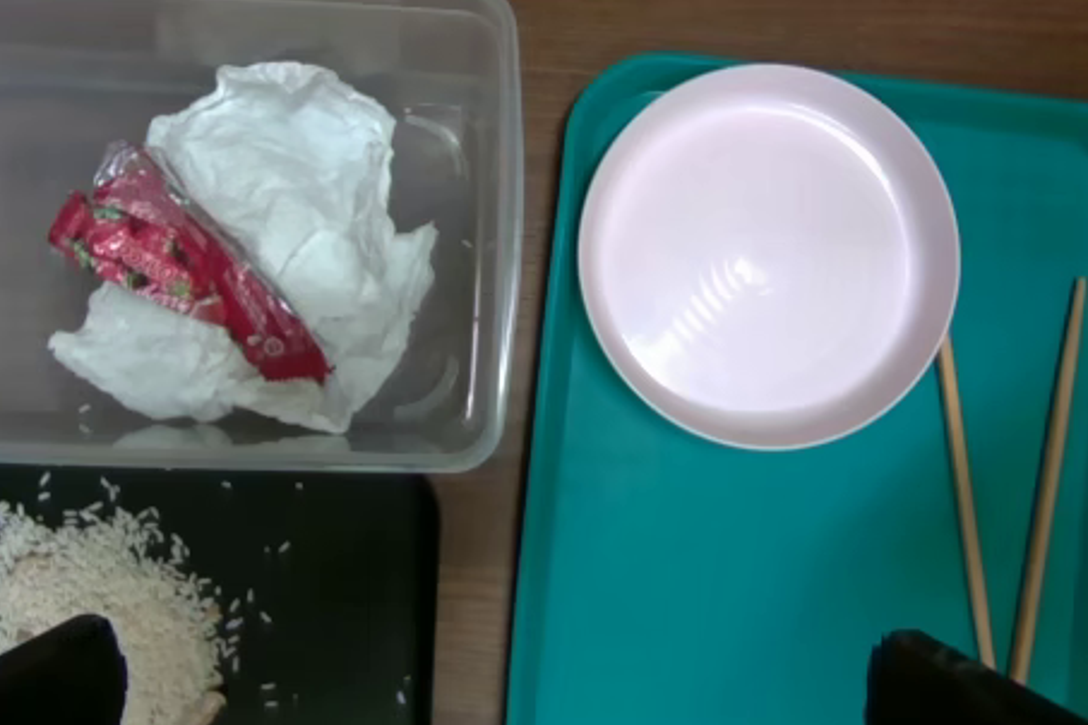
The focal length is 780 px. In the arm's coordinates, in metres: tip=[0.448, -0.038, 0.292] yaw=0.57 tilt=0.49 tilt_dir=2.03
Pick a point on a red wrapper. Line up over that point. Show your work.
Red wrapper: pixel (130, 234)
Going straight down, the gripper lands at: (462, 470)
Offset right in the picture ≈ -0.149 m
Offset up in the picture ≈ 0.107 m
Picture right, in the arm's axes = (cos(yaw), sin(yaw)) = (cos(0.57), sin(0.57)) = (0.842, 0.540)
Picture up, in the arm's axes = (-sin(yaw), cos(yaw)) = (-0.540, 0.842)
Move = offset right * picture right + offset up * picture up = -0.149 * (0.842, 0.540) + 0.107 * (-0.540, 0.842) = (-0.183, 0.010) m
Target = tip + move = (0.448, -0.038) + (-0.183, 0.010) = (0.265, -0.028) m
Distance to move = sqrt((-0.183)^2 + 0.010^2) = 0.183 m
Lined up to begin with (within 0.02 m)? 0.183 >= 0.02, so no
